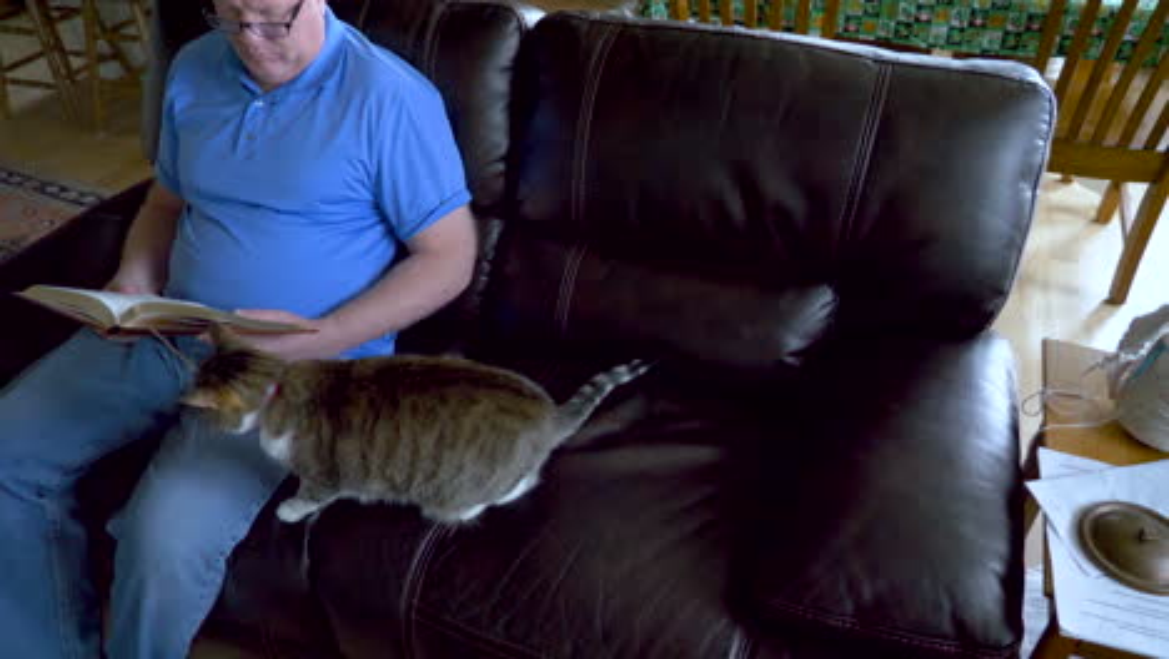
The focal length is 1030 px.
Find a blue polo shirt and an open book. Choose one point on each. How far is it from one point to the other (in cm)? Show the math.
Blue polo shirt: pixel (300, 175), depth ≈ 131.3 cm
Open book: pixel (146, 313), depth ≈ 116.6 cm
Difference across the image ≈ 22.2 cm
Depth difference = 131.3 - 116.6 = 14.7 cm
Distance = √(difference across the image² + depth difference²) = √(22.2² + 14.7²) = 26.6 cm
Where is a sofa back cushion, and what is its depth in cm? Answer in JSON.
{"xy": [760, 188], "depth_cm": 133.7}
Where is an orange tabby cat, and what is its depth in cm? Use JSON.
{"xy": [398, 423], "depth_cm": 121.2}
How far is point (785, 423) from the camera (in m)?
1.37
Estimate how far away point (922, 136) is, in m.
1.26
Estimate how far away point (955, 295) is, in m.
1.29
